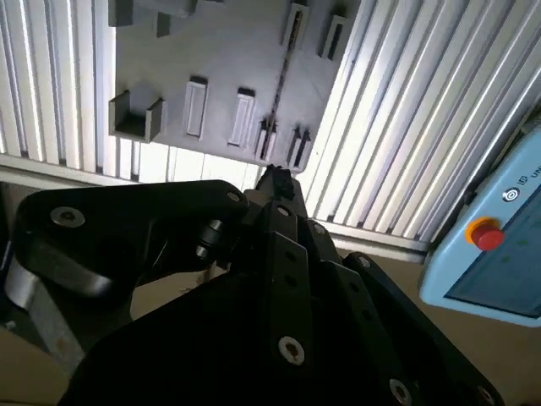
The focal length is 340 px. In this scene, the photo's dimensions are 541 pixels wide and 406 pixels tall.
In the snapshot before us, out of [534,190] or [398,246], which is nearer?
[534,190]

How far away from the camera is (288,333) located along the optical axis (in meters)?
0.067

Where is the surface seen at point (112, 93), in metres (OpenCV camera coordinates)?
(-0.158, -0.110, 0.334)

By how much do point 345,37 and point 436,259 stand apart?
0.893 ft

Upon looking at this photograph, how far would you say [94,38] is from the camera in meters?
0.308

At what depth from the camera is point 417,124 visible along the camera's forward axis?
353 millimetres

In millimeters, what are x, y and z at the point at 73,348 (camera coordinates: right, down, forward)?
(-36, 27, 61)

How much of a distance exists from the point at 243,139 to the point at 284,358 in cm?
30.0

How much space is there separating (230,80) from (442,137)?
9.21 inches

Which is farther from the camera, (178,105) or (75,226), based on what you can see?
(178,105)

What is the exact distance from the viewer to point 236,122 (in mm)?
336

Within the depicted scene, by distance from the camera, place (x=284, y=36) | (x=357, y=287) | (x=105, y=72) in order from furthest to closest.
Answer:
(x=105, y=72)
(x=284, y=36)
(x=357, y=287)

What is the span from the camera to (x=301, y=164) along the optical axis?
1.133ft

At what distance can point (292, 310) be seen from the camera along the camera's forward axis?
0.073 m

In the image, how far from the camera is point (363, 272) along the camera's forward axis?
0.358 ft

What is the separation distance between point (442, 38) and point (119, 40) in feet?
0.985

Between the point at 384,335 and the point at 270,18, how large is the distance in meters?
0.293

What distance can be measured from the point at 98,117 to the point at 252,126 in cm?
16.2

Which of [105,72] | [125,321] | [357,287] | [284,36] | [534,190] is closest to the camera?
[125,321]

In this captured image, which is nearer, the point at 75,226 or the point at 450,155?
the point at 75,226

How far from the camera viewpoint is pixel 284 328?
2.65 inches

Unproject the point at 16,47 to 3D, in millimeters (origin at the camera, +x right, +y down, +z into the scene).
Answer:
(-238, -145, 311)

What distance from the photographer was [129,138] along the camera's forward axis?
316mm
